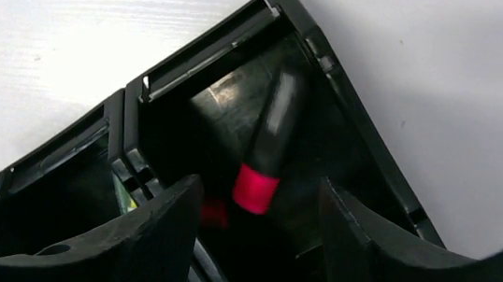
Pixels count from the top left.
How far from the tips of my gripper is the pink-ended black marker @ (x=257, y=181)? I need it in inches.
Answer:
Approx. 3.7 in
